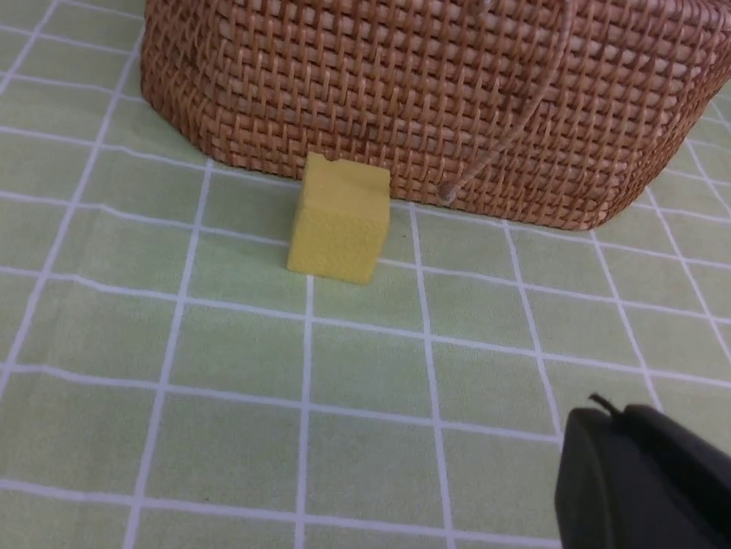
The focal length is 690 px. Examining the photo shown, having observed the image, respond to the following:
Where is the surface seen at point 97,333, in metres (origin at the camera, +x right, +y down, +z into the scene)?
(-0.089, 0.020, 0.226)

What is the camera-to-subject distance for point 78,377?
0.213 m

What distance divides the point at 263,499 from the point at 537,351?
0.135m

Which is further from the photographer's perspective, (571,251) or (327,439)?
(571,251)

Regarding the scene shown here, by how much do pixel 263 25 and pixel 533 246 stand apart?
16.1 centimetres

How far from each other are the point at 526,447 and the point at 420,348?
5.2 centimetres

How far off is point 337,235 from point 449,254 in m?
0.070

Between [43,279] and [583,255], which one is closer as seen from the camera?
[43,279]

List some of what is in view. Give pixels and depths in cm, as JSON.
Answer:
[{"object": "basket", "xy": [445, 98], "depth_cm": 28.1}]

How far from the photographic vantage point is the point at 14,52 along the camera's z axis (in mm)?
321

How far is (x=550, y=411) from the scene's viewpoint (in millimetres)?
262

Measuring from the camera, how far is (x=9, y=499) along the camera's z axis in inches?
7.13

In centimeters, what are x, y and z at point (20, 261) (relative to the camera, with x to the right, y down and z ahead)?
(-12.0, -0.5, 23.8)

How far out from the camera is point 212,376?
0.748 feet

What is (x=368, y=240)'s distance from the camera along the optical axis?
0.858 feet

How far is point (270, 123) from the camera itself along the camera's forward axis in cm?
28.8

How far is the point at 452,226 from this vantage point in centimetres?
32.4
